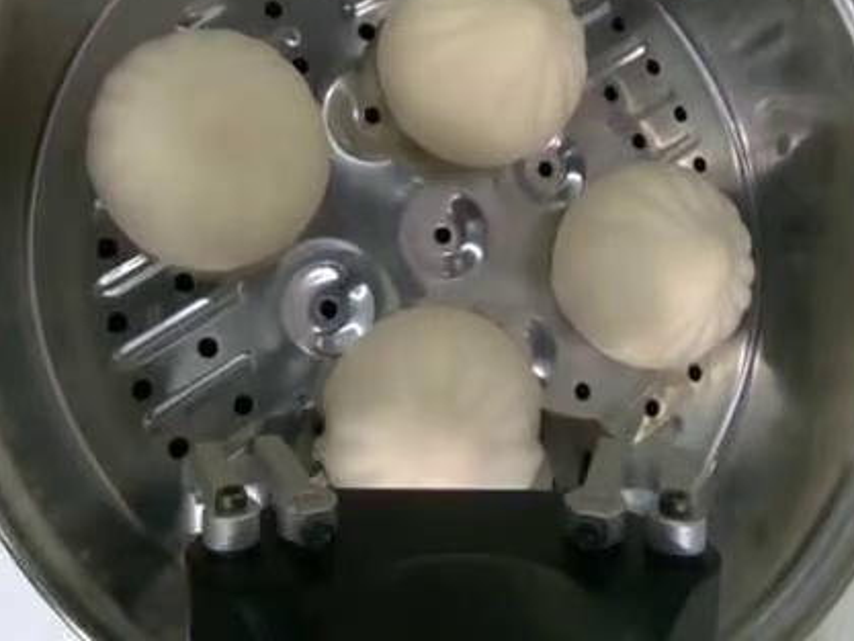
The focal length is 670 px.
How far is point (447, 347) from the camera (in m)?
0.236
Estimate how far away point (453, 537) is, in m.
0.148
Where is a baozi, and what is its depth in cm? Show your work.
Location: (207, 148)
Edges: (172, 35), (241, 267)
Apparent span = sqrt((241 - 172)**2 + (267 - 35)**2) = 242 px
Actual span ~ 7.1 cm
Distance from the camera = focal length * actual span / apparent span = 670 * 7.1 / 242 = 19.7 cm
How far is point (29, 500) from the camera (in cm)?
15.3
